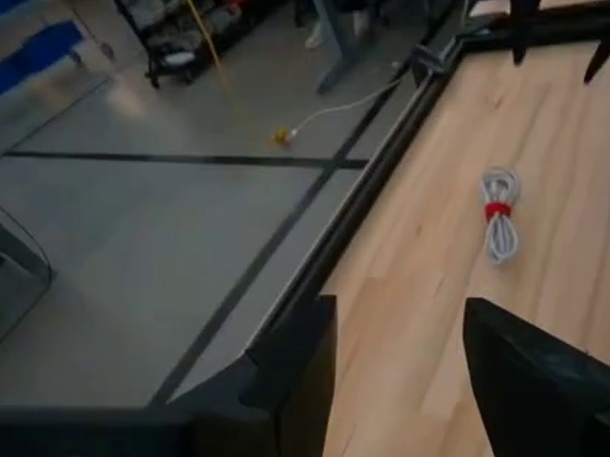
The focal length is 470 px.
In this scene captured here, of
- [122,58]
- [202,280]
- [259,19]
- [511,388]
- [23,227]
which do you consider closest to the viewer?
[511,388]

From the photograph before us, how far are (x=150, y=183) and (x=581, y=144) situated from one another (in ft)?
9.158

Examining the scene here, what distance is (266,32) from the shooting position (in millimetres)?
4343

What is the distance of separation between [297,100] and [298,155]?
0.678m

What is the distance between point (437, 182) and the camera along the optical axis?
49.2cm

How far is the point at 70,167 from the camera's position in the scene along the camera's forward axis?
3.690 metres

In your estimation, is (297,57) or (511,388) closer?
(511,388)

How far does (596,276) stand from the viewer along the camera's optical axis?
1.088 ft

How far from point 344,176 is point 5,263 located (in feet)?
6.562

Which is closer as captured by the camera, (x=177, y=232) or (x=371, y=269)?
(x=371, y=269)

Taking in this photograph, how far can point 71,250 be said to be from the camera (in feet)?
8.883

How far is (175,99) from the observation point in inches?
154.63

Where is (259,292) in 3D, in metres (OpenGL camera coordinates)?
(-0.170, -0.247, -1.846)

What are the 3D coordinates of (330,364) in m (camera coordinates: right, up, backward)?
(0.005, -0.027, -0.092)

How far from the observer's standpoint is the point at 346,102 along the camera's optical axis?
275.3 cm

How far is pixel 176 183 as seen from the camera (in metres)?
2.823

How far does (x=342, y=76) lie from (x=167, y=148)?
124.2 cm
